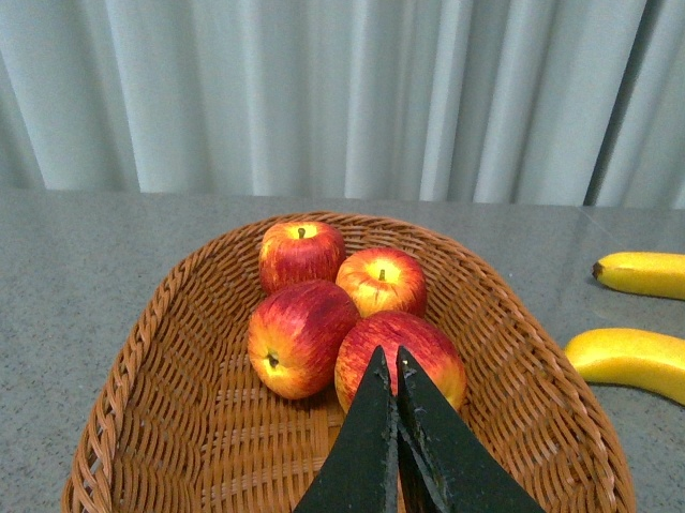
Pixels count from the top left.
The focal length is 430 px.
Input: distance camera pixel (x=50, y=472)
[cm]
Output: 23.7
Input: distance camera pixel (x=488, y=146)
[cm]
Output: 59.9
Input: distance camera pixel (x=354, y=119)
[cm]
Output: 57.7
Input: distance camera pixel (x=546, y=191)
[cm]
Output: 63.3
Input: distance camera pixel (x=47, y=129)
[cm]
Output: 58.1
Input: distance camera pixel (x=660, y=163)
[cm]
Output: 61.2
